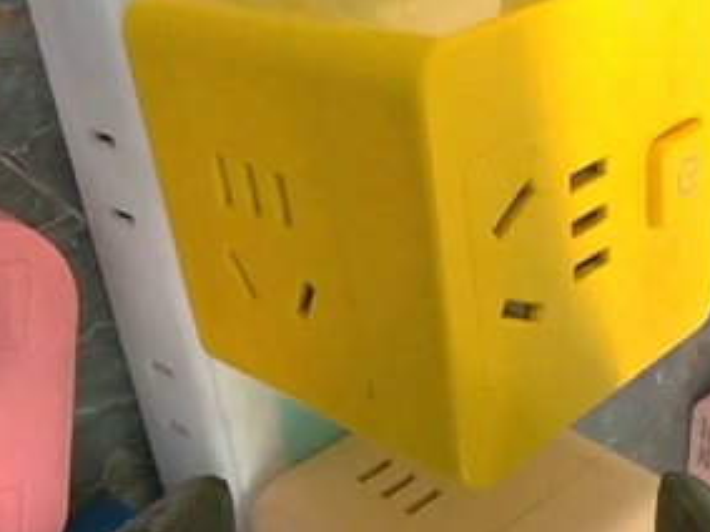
Of pixel (166, 169) and pixel (380, 146), the more remote from the camera is pixel (166, 169).
Pixel (204, 56) appears at a camera distance of 139 mm.
The distance of pixel (259, 161) from pixel (204, 56) is about 15 mm.
Pixel (568, 480) appears at a camera distance of 167 mm.
The distance of pixel (209, 395) from pixel (568, 480) is about 59 mm.
The range from the camera to pixel (209, 395) is 176 mm.
In this image, the depth of pixel (259, 161) is roughly 138 mm.
The camera is separated from pixel (206, 189) by 151 mm.
